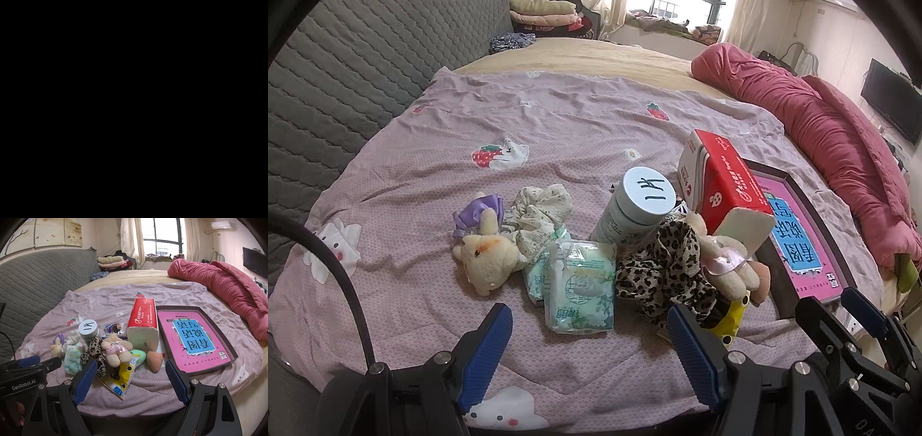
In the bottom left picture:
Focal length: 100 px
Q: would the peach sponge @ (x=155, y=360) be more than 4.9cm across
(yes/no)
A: No
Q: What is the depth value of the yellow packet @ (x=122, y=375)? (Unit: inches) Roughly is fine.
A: Approximately 8in
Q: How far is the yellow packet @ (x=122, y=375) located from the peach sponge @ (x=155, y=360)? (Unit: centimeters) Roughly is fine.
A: Approximately 8cm
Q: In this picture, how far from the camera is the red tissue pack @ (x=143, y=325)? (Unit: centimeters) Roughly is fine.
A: Approximately 23cm
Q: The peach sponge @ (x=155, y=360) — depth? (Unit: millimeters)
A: Approximately 227mm
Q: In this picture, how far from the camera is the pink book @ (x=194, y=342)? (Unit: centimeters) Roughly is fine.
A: Approximately 28cm
